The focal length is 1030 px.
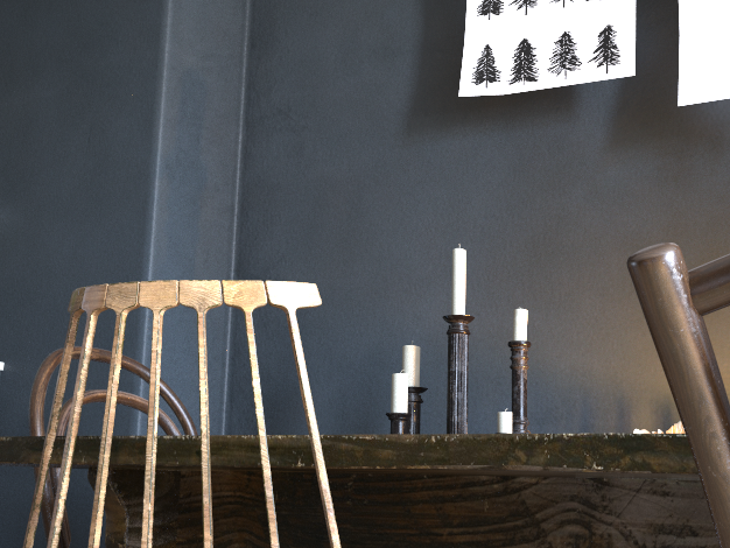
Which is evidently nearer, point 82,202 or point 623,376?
point 623,376

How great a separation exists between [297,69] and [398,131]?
1.26 feet

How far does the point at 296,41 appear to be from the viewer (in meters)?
2.73

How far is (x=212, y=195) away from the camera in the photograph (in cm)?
266

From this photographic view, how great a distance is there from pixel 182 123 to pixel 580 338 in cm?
112

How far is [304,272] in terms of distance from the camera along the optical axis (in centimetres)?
257

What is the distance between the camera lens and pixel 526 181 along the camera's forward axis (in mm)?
2285

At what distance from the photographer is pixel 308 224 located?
259 centimetres

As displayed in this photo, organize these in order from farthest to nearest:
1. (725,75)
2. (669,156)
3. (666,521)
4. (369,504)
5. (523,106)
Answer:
(523,106) → (669,156) → (725,75) → (369,504) → (666,521)

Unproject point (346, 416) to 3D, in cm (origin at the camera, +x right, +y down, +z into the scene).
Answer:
(-4, 33, 242)

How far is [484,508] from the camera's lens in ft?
3.64

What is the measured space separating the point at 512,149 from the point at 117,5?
1.12m

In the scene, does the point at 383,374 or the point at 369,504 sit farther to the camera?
the point at 383,374

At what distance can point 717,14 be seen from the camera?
202 cm

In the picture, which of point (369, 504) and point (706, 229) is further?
point (706, 229)

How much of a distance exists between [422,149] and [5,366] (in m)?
1.20

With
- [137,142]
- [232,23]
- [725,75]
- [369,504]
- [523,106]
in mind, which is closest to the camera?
[369,504]

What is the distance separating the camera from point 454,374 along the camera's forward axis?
190 centimetres

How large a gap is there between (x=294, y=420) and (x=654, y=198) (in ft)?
3.27

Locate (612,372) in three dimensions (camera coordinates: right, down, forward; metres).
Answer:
(0.50, 0.20, 2.09)

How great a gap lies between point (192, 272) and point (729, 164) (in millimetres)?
1282

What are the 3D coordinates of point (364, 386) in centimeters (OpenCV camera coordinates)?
(0, 26, 241)

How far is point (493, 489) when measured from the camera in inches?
43.6
